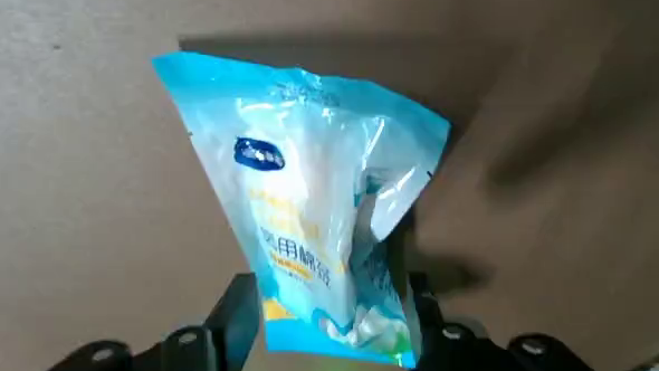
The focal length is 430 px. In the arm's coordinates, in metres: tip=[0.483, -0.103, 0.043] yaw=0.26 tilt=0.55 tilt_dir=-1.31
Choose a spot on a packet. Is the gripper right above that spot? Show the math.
Packet: at (317, 203)
Spot straight below the gripper: (336, 262)
Offset right in the image: about -0.006 m
Offset up in the image: about 0.019 m
Image right, in the arm's axes = (cos(yaw), sin(yaw)) = (cos(0.26), sin(0.26)) = (0.966, 0.257)
Image up, in the arm's axes = (-sin(yaw), cos(yaw)) = (-0.257, 0.966)
Move = offset right * image right + offset up * image up = -0.006 * (0.966, 0.257) + 0.019 * (-0.257, 0.966) = (-0.011, 0.017) m
Target = tip + move = (0.483, -0.103) + (-0.011, 0.017) = (0.472, -0.086) m
Distance to move = sqrt((-0.011)^2 + 0.017^2) = 0.02025 m
Lined up (within 0.02 m)? 0.02025 >= 0.02, so no
